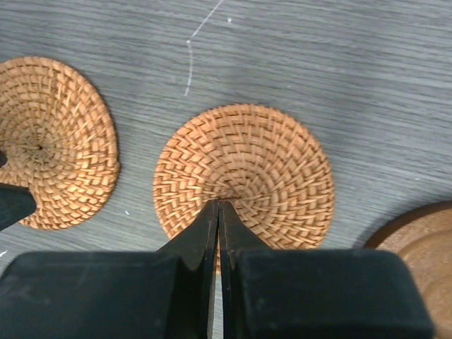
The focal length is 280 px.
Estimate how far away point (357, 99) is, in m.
0.14
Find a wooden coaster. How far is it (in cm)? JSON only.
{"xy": [418, 236], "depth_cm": 13.3}
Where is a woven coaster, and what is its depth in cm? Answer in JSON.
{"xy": [58, 137], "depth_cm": 16.3}
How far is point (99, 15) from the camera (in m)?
0.15
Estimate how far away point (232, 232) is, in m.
0.10
